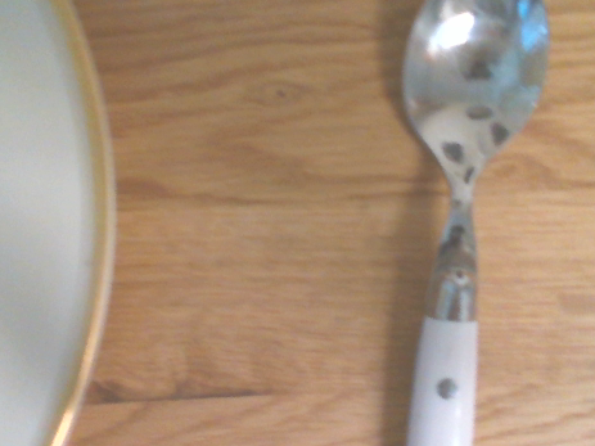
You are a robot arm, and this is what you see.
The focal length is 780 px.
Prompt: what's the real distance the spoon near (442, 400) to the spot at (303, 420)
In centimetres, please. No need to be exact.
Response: 4 centimetres

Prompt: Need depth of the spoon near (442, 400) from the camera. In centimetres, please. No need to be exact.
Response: 18 centimetres

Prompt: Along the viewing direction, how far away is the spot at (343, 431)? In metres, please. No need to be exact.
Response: 0.20 metres

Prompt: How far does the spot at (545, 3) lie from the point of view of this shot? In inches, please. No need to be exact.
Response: 8 inches

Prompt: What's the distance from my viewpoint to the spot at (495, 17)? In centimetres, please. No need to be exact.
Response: 17 centimetres

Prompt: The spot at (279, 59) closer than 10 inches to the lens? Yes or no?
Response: yes

